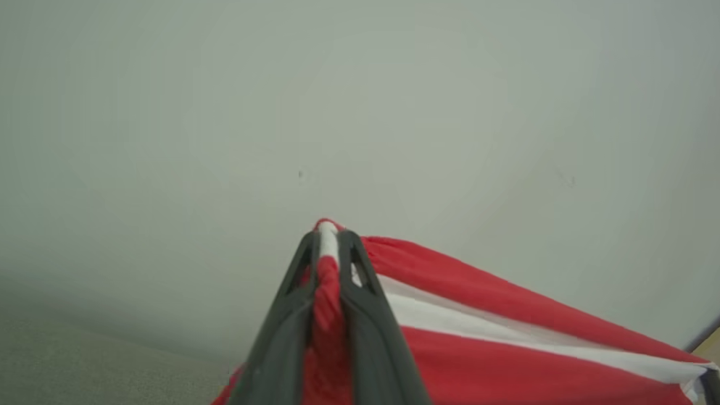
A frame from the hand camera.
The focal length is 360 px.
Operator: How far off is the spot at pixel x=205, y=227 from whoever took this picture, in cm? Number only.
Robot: 46.5
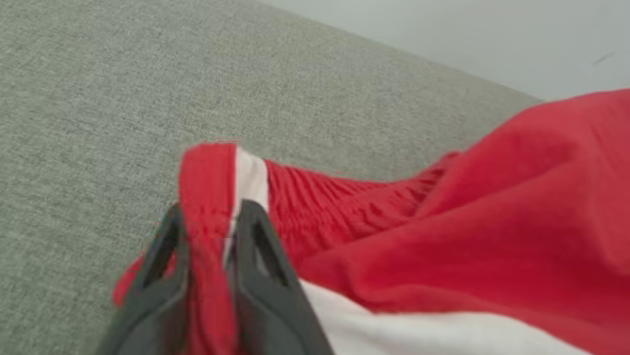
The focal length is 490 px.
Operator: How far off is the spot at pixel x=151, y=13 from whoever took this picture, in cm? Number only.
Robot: 23.3
